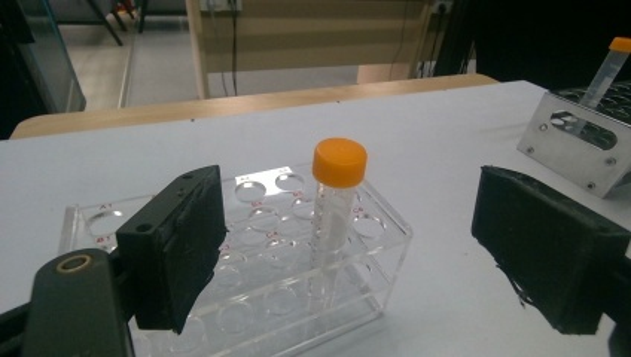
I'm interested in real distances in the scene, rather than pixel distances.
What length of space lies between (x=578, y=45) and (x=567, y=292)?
132.7 cm

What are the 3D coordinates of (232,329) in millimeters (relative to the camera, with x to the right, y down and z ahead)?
(-40, 74, 158)

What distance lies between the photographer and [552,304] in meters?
0.072

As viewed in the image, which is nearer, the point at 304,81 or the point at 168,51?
the point at 304,81

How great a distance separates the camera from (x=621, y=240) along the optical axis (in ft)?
0.201

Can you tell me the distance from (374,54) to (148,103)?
54.00 inches

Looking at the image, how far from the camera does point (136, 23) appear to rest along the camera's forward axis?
3.371 meters

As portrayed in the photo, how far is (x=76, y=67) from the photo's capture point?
2.355 m

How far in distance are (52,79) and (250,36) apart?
82.2cm

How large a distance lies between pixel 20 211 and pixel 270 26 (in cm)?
140.3

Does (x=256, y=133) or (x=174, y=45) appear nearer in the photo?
(x=256, y=133)

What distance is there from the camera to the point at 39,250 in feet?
0.732

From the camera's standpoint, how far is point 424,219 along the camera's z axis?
27.9cm

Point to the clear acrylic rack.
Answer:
[261, 298]

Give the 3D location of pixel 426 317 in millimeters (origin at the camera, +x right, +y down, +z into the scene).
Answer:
(71, 89, 205)

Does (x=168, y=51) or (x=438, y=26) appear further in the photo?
(x=168, y=51)

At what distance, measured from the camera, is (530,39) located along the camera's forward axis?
1182mm

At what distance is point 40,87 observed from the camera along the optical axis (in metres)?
1.150
